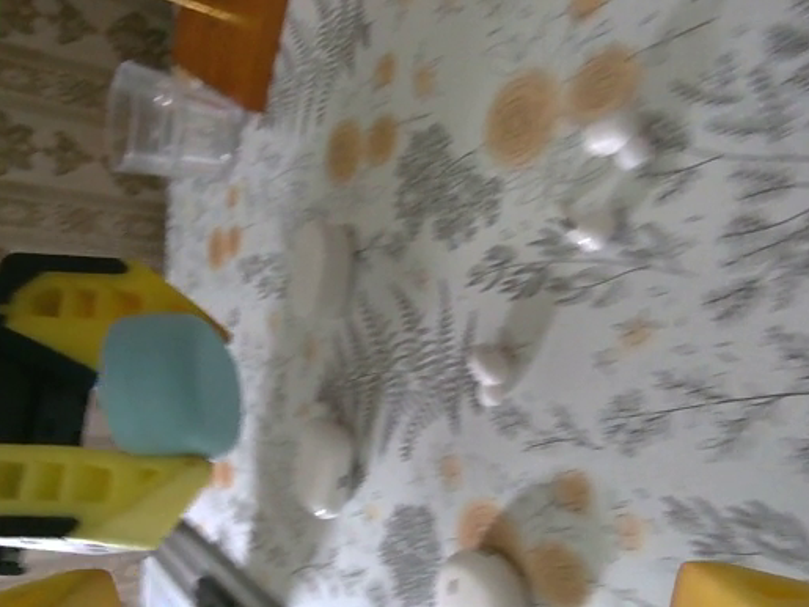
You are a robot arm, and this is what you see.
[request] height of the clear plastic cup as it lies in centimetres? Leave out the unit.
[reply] 8.8
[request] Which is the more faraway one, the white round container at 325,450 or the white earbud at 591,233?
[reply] white round container
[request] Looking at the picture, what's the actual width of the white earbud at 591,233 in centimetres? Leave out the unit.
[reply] 1.6
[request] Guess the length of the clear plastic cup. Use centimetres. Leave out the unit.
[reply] 11.5
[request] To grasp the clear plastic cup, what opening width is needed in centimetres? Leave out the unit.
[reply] 7.9
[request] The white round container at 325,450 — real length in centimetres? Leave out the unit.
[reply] 6.3
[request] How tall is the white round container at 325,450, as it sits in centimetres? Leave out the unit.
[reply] 2.1
